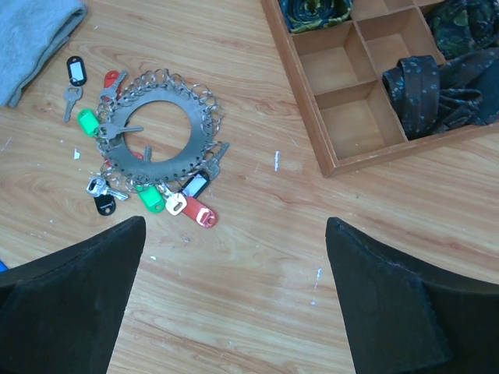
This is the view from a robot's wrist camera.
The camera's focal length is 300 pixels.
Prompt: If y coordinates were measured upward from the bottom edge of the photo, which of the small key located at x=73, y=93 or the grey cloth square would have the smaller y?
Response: the small key

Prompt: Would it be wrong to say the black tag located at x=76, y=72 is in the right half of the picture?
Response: yes

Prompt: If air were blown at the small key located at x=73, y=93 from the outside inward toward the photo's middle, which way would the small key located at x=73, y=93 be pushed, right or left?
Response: right

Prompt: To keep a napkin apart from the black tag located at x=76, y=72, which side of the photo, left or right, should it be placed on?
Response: right

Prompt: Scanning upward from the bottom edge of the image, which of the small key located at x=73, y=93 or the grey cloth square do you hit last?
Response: the grey cloth square

